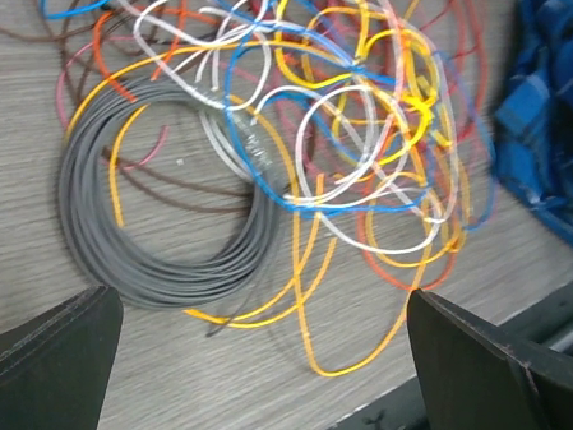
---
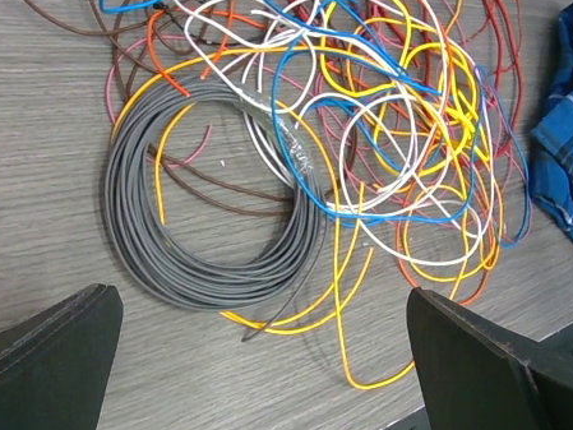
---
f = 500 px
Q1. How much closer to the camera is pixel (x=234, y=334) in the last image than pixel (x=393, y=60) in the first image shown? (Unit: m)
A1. 0.132

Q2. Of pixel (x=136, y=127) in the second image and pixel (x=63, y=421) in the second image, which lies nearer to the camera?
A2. pixel (x=63, y=421) in the second image

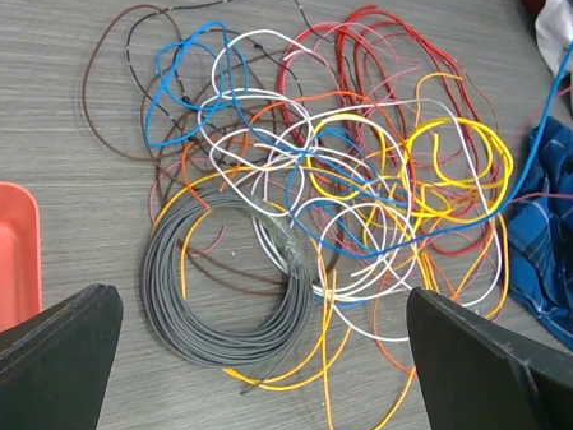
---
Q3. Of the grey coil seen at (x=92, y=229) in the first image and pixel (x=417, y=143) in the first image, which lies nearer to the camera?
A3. grey coil seen at (x=92, y=229) in the first image

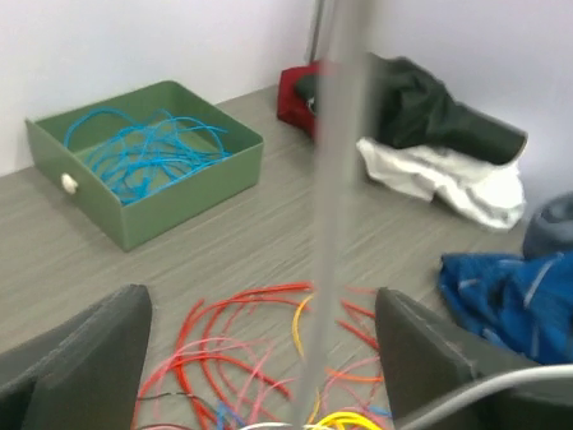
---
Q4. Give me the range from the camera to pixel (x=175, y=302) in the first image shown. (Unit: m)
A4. 0.247

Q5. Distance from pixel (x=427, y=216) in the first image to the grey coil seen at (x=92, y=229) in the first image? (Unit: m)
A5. 0.247

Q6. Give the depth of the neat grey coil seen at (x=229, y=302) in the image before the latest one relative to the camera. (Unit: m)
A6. 0.335

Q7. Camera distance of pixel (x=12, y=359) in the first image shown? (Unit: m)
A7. 0.087

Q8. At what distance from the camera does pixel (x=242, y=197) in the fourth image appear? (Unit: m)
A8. 0.584

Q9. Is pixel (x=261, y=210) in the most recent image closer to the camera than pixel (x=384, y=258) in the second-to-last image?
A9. No.

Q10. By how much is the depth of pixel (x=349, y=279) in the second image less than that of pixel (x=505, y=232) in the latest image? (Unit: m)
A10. 0.294

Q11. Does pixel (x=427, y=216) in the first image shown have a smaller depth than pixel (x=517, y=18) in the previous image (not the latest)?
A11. Yes.

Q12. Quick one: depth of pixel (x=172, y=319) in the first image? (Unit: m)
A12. 0.252

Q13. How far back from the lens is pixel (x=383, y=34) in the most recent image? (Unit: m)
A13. 0.731

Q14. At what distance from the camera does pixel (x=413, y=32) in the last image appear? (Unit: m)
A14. 0.698

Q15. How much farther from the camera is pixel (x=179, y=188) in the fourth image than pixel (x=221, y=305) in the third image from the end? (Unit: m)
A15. 0.257

